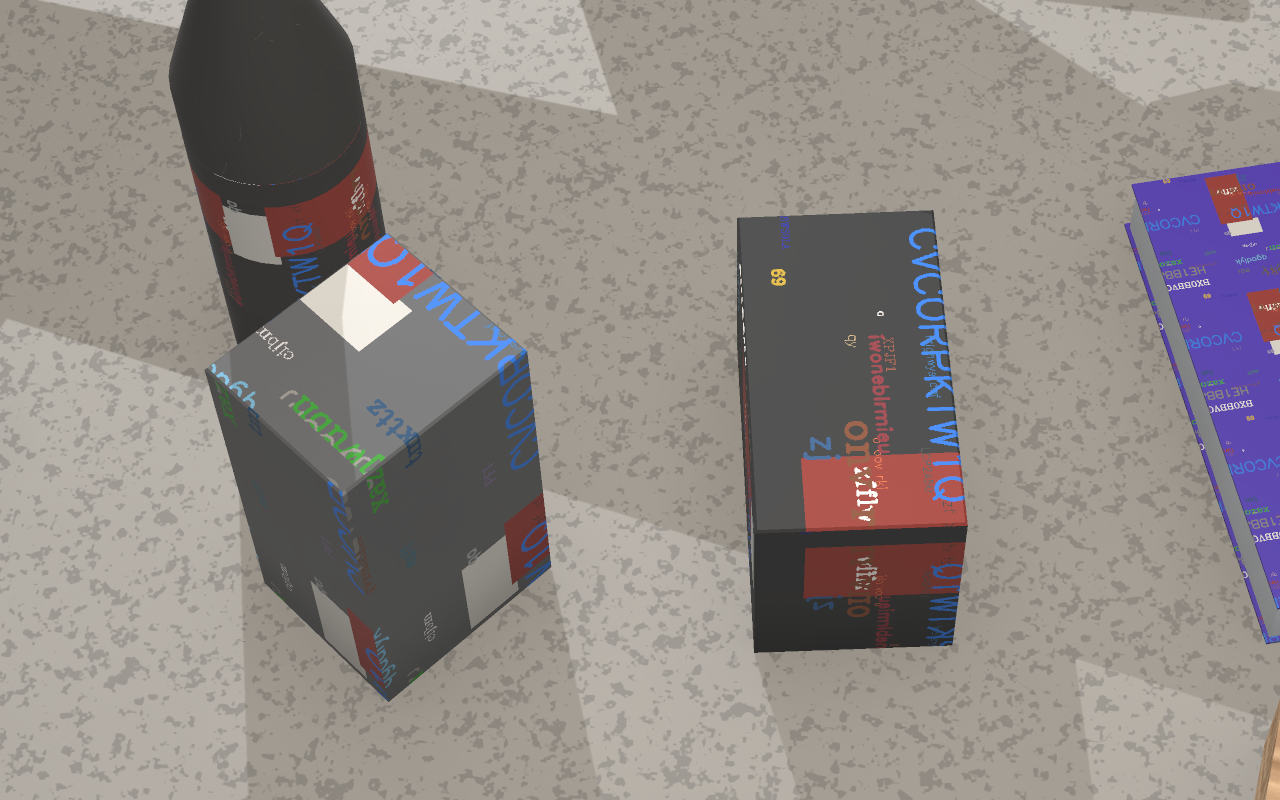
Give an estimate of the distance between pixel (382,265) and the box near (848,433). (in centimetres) Close to 15.6 cm.
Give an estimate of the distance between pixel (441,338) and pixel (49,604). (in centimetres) Close to 19.4 cm.
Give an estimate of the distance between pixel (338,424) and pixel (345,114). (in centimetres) Close to 11.9 cm.
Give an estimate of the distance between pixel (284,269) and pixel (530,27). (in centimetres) Close to 19.8 cm.
